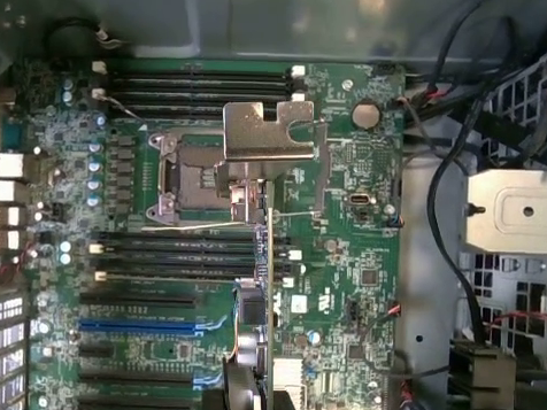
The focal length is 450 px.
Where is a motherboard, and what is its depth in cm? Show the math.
Position in the image: (135, 247)
Edges: (20, 261), (397, 261)
Size in pixels = 397 - 20 = 377 px
True size: about 28.9 cm
Distance from the camera = focal length * true size / size in pixels = 450 * 28.9 / 377 = 34.5 cm
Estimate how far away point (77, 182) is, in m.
0.350
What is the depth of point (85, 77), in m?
0.348
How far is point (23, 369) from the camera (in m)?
0.350
